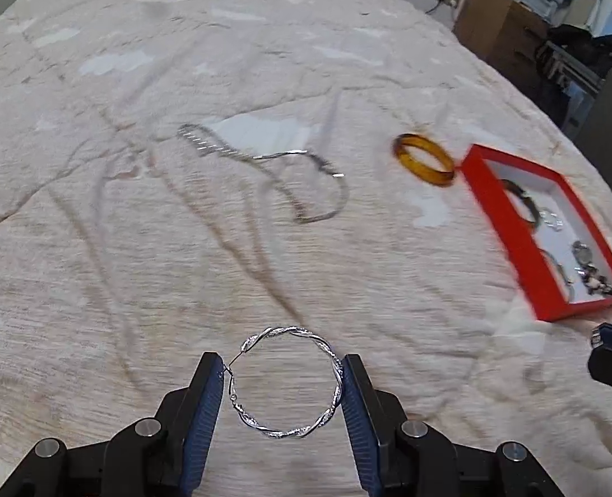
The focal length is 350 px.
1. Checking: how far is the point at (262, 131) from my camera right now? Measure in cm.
about 30.6 cm
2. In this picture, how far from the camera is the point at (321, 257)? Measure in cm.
about 23.3 cm
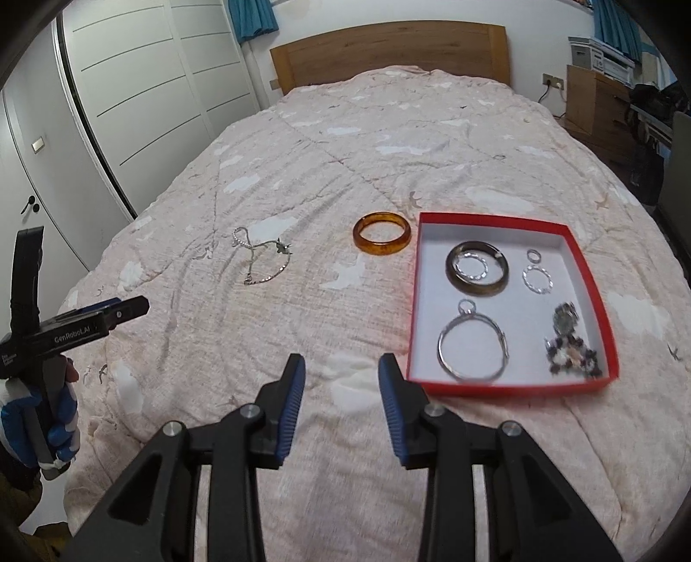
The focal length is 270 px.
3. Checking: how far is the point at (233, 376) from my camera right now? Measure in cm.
about 25.2 cm
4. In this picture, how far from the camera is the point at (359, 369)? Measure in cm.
about 23.1 cm
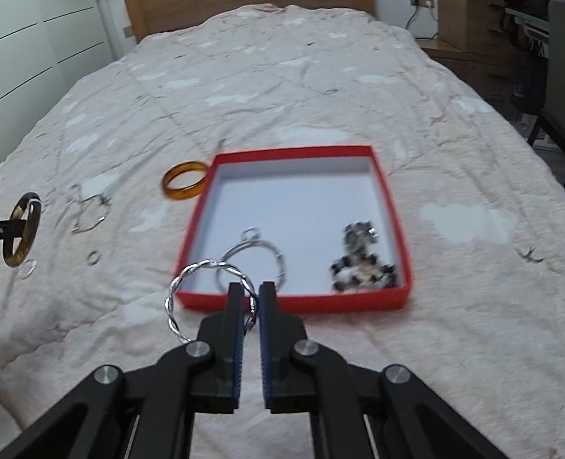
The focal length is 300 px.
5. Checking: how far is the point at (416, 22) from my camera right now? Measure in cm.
about 140.6 cm
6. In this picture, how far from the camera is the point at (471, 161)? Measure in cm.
about 34.5 cm
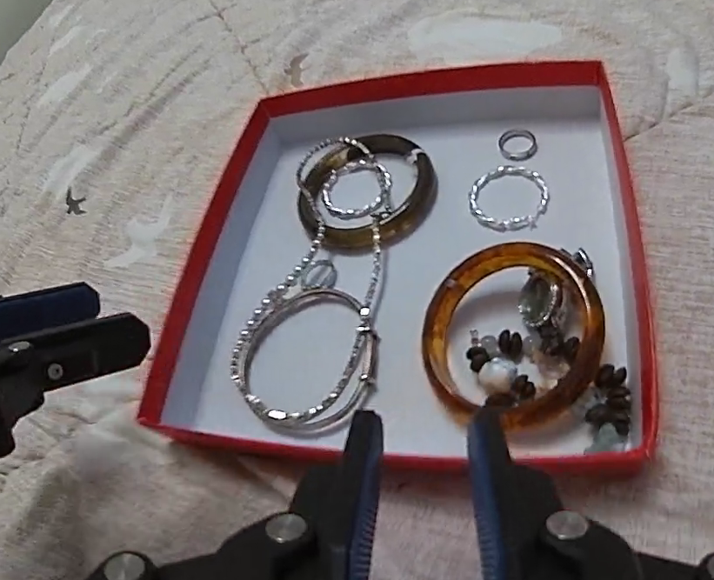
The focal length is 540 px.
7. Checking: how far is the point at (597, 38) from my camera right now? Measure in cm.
about 29.9 cm
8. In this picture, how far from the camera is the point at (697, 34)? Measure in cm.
about 27.6 cm
